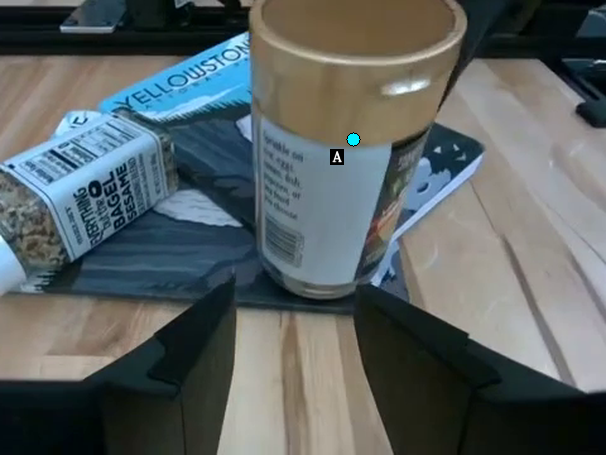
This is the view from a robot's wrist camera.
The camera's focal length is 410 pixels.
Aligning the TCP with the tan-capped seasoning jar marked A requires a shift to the right.
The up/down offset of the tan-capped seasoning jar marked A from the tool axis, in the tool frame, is 4.0 centimeters up.
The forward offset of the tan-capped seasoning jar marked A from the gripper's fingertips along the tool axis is 2.5 centimeters.
